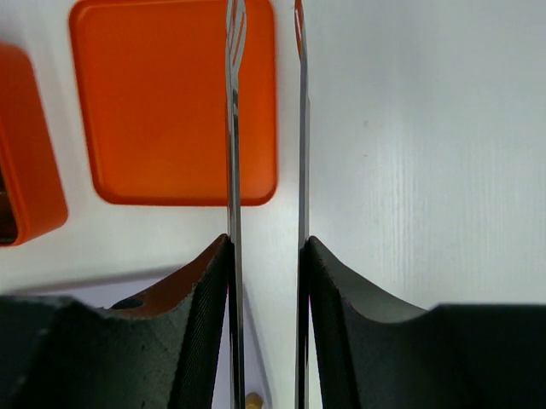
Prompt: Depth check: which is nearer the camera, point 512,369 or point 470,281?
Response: Point 512,369.

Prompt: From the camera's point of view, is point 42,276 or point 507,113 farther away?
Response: Point 42,276.

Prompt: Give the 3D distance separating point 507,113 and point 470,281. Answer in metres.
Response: 0.160 m.

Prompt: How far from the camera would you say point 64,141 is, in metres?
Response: 0.330 m.

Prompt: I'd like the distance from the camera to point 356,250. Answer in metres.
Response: 0.329 m.

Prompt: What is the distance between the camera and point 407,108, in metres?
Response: 0.292 m.

